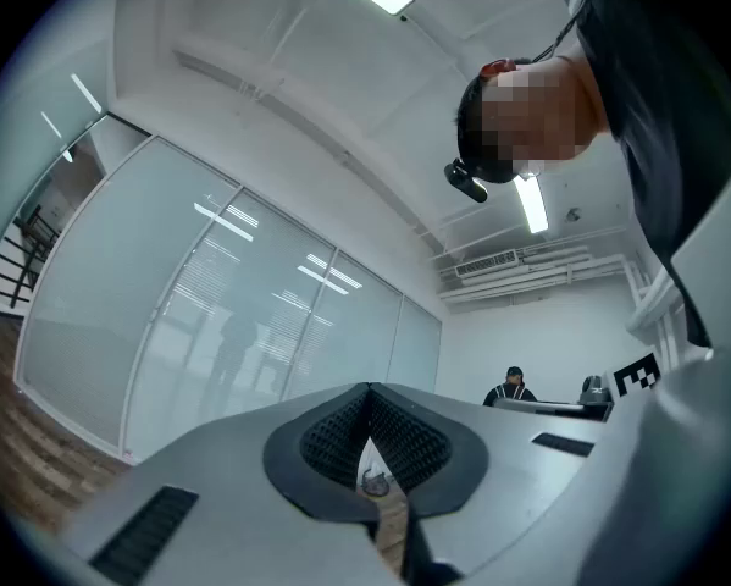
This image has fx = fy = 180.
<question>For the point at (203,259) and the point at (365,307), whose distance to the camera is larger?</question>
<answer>The point at (365,307)</answer>
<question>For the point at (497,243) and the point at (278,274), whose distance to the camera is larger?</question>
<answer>The point at (497,243)</answer>
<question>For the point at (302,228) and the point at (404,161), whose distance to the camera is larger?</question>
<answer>The point at (404,161)</answer>
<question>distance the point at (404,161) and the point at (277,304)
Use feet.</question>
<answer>6.6 ft</answer>
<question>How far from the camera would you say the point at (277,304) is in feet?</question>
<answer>4.4 ft</answer>
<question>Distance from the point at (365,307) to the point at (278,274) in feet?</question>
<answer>2.9 ft</answer>
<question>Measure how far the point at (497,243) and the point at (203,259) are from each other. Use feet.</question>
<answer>11.2 ft</answer>
